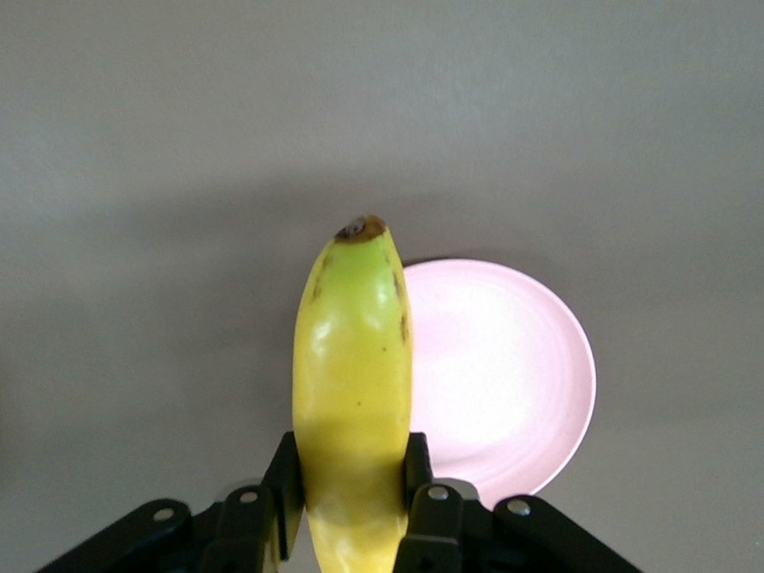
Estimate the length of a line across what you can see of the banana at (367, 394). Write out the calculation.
True size: about 3.4 cm
Endpoints: (293, 394), (411, 394)
Size in pixels = 411 - 293 = 118 px
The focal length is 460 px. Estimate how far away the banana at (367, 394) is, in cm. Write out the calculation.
Depth = focal length * true size / size in pixels = 460 * 3.4 / 118 = 13.3 cm
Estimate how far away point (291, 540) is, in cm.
13.1
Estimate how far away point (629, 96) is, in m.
0.28
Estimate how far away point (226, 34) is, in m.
0.26
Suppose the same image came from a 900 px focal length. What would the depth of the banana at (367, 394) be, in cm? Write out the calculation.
Depth = focal length * true size / size in pixels = 900 * 3.4 / 118 = 25.9 cm
